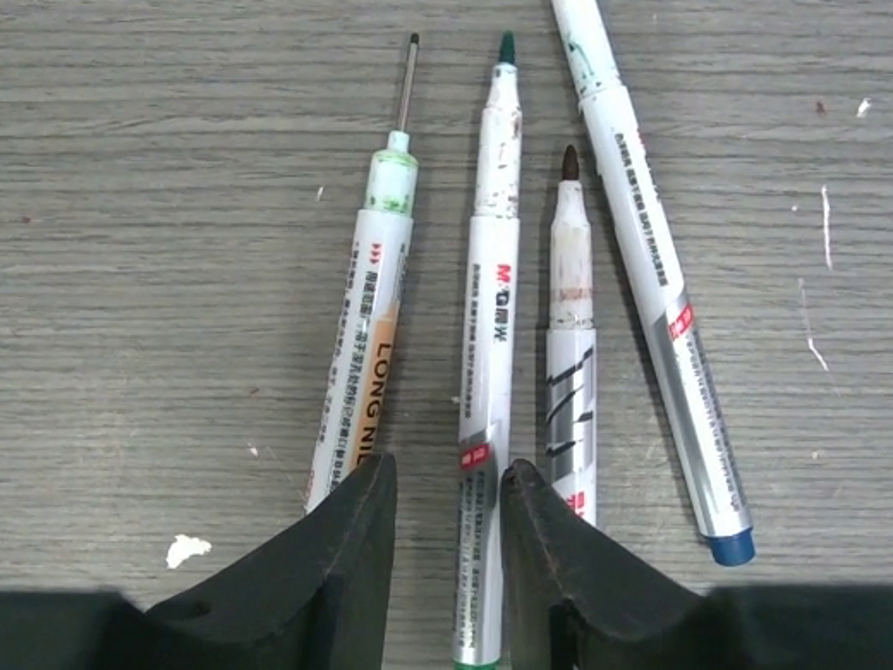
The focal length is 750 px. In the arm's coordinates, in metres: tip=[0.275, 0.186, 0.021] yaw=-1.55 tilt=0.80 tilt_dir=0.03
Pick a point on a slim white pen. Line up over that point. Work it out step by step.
Slim white pen: pixel (485, 420)
Going straight down, the gripper lands at: (444, 466)
Error right in the picture ~ 0.008 m
Error up in the picture ~ 0.011 m
Picture right, in the arm's axes = (cos(yaw), sin(yaw)) = (cos(-1.55), sin(-1.55)) = (0.021, -1.000)
Picture up, in the arm's axes = (-sin(yaw), cos(yaw)) = (1.000, 0.021)
Move = error right * picture right + error up * picture up = 0.008 * (0.021, -1.000) + 0.011 * (1.000, 0.021) = (0.011, -0.008) m
Goal = tip + move = (0.275, 0.186) + (0.011, -0.008) = (0.286, 0.178) m
Length of the move = sqrt(0.011**2 + (-0.008)**2) = 0.014 m
Lined up before the move (within 0.02 m)? 0.014 < 0.02, so yes
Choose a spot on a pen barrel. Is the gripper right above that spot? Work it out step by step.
Pen barrel: pixel (571, 420)
Going straight down, the gripper lands at: (444, 466)
Error right in the picture ~ 0.025 m
Error up in the picture ~ 0.010 m
Picture right, in the arm's axes = (cos(yaw), sin(yaw)) = (cos(-1.55), sin(-1.55)) = (0.021, -1.000)
Picture up, in the arm's axes = (-sin(yaw), cos(yaw)) = (1.000, 0.021)
Move = error right * picture right + error up * picture up = 0.025 * (0.021, -1.000) + 0.010 * (1.000, 0.021) = (0.011, -0.025) m
Goal = tip + move = (0.275, 0.186) + (0.011, -0.025) = (0.286, 0.161) m
Length of the move = sqrt(0.011**2 + (-0.025)**2) = 0.027 m
Lined up (within 0.02 m)? 0.027 >= 0.02, so no
